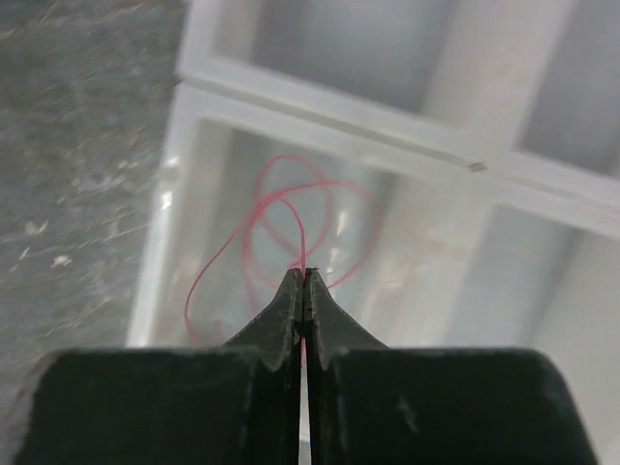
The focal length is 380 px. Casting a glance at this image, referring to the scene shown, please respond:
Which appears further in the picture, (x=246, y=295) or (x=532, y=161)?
(x=246, y=295)

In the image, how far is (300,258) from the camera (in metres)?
0.23

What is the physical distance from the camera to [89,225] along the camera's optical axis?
0.23 metres

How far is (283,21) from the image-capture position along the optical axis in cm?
20.5

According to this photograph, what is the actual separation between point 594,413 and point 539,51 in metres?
0.18

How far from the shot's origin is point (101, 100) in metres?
0.21

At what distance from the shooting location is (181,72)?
5.40 inches

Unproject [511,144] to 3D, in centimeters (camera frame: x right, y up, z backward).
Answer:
(7.8, 3.4, -14.4)

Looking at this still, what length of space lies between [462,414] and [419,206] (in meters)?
0.14

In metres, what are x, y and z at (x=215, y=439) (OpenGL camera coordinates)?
(-0.007, -0.016, -0.030)

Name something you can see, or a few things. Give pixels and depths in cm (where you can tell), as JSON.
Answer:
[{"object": "pink-red cable", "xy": [290, 222]}, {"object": "white divided tray", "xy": [194, 87], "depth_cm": 13.9}]

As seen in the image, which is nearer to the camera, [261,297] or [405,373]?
[405,373]

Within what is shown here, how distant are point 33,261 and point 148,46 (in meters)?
0.15

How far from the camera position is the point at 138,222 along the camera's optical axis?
0.756 feet

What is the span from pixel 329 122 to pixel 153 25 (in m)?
0.13

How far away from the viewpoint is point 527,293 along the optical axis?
24.1 cm

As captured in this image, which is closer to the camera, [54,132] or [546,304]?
[54,132]

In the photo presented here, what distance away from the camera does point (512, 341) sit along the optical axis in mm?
249
